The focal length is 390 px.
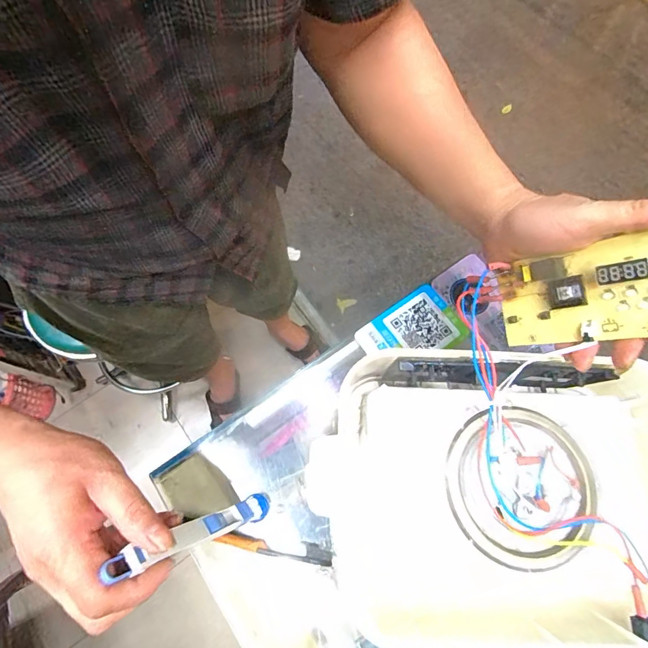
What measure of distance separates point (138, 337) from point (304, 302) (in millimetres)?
790

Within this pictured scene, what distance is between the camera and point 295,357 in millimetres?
1361

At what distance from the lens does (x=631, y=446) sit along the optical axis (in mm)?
400

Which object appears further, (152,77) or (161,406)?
(161,406)

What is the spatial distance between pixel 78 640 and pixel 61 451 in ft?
4.666

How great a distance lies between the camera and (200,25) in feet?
0.749

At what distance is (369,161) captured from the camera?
1842 millimetres

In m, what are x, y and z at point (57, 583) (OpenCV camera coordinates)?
(-0.160, 0.156, 0.236)

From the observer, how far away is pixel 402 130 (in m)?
0.381

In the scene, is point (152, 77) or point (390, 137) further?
point (390, 137)

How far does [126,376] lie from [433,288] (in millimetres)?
1162

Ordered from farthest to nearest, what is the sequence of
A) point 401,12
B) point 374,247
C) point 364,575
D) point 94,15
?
point 374,247 > point 364,575 > point 401,12 > point 94,15

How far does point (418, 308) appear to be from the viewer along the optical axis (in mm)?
516

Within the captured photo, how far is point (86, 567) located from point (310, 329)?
3.805ft

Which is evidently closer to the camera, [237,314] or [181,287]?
[181,287]

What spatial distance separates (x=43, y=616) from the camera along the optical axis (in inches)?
47.92

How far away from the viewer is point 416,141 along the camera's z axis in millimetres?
378

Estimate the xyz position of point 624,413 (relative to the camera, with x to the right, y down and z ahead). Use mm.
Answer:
(311, 93, 406)

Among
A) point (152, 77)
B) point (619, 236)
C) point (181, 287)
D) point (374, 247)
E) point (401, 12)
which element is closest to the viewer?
point (152, 77)

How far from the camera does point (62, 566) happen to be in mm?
233

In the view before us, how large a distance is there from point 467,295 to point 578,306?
9.3cm

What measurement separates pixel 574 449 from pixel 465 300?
0.170 metres

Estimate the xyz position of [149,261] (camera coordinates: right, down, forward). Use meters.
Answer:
(-0.168, -0.061, 0.378)
